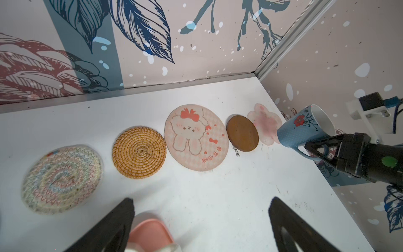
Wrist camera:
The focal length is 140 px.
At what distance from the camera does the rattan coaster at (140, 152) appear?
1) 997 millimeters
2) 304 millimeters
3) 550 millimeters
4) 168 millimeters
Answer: 2
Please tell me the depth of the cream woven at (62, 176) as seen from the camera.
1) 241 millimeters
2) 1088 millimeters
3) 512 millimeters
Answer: 1
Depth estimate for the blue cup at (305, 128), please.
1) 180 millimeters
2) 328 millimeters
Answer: 2
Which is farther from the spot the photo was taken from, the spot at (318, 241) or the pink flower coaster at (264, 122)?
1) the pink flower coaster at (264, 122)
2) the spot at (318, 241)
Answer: 1
